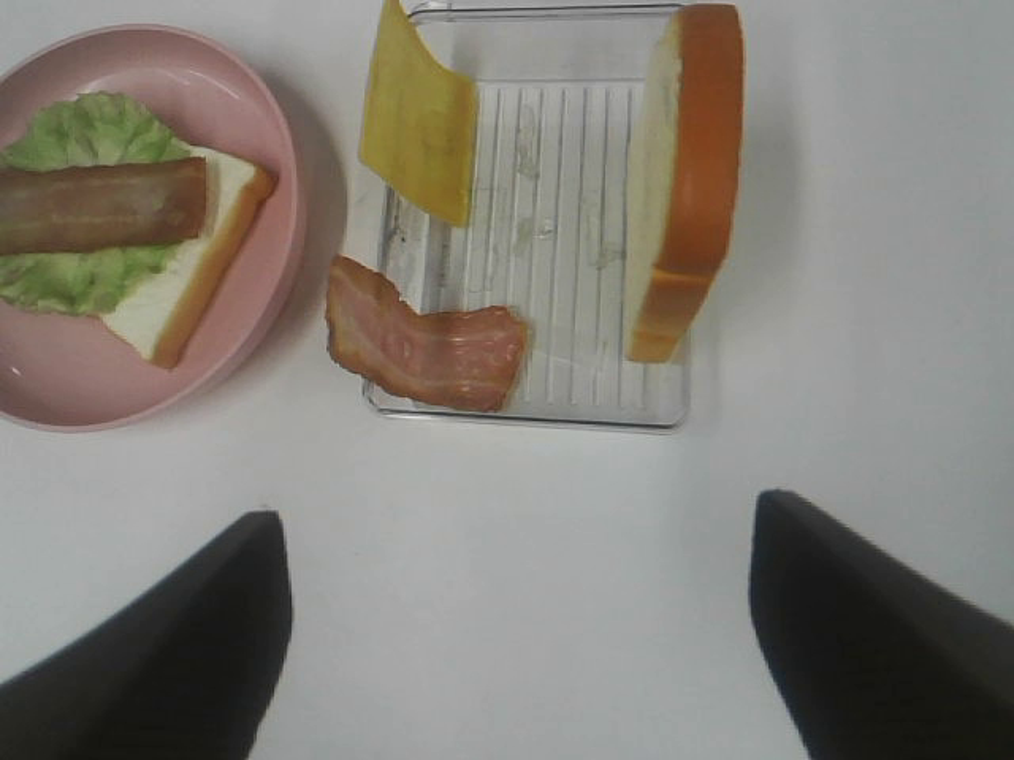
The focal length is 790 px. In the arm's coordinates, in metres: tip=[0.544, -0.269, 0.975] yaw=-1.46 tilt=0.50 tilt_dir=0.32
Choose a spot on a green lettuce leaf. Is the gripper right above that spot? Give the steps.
Green lettuce leaf: at (100, 127)
Where the gripper would land: (553, 488)
Gap right in the image ≈ -0.222 m
Gap up in the image ≈ 0.175 m
Image right, in the arm's axes = (cos(yaw), sin(yaw)) = (cos(-1.46), sin(-1.46)) = (0.111, -0.994)
Image up, in the arm's axes = (-sin(yaw), cos(yaw)) = (0.994, 0.111)
Move = gap right × image right + gap up × image up = -0.222 × (0.111, -0.994) + 0.175 × (0.994, 0.111) = (0.149, 0.240) m
Goal = tip + move = (0.544, -0.269) + (0.149, 0.240) = (0.693, -0.029) m
Distance to move = √(0.149² + 0.240²) = 0.282 m
Lined up (within 0.02 m)? 0.282 ≥ 0.02, so no
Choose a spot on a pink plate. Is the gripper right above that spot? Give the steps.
Pink plate: at (72, 376)
Where the gripper would land: (553, 488)
Gap right in the image ≈ -0.236 m
Gap up in the image ≈ 0.053 m
Image right, in the arm's axes = (cos(yaw), sin(yaw)) = (cos(-1.46), sin(-1.46)) = (0.111, -0.994)
Image up, in the arm's axes = (-sin(yaw), cos(yaw)) = (0.994, 0.111)
Move = gap right × image right + gap up × image up = -0.236 × (0.111, -0.994) + 0.053 × (0.994, 0.111) = (0.026, 0.240) m
Goal = tip + move = (0.544, -0.269) + (0.026, 0.240) = (0.570, -0.029) m
Distance to move = √(0.026² + 0.240²) = 0.241 m
Lined up (within 0.02 m)? 0.241 ≥ 0.02, so no
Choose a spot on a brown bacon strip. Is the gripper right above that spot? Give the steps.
Brown bacon strip: at (455, 360)
Where the gripper would land: (553, 488)
Gap right in the image ≈ -0.045 m
Gap up in the image ≈ 0.058 m
Image right, in the arm's axes = (cos(yaw), sin(yaw)) = (cos(-1.46), sin(-1.46)) = (0.111, -0.994)
Image up, in the arm's axes = (-sin(yaw), cos(yaw)) = (0.994, 0.111)
Move = gap right × image right + gap up × image up = -0.045 × (0.111, -0.994) + 0.058 × (0.994, 0.111) = (0.053, 0.051) m
Goal = tip + move = (0.544, -0.269) + (0.053, 0.051) = (0.597, -0.218) m
Distance to move = √(0.053² + 0.051²) = 0.074 m
Lined up (within 0.02 m)? 0.074 ≥ 0.02, so no
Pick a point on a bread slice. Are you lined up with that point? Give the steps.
Bread slice: at (156, 317)
Where the gripper would land: (553, 488)
Gap right in the image ≈ -0.185 m
Gap up in the image ≈ 0.079 m
Image right, in the arm's axes = (cos(yaw), sin(yaw)) = (cos(-1.46), sin(-1.46)) = (0.111, -0.994)
Image up, in the arm's axes = (-sin(yaw), cos(yaw)) = (0.994, 0.111)
Move = gap right × image right + gap up × image up = -0.185 × (0.111, -0.994) + 0.079 × (0.994, 0.111) = (0.058, 0.193) m
Goal = tip + move = (0.544, -0.269) + (0.058, 0.193) = (0.602, -0.076) m
Distance to move = √(0.058² + 0.193²) = 0.202 m
Lined up (within 0.02 m)? 0.202 ≥ 0.02, so no
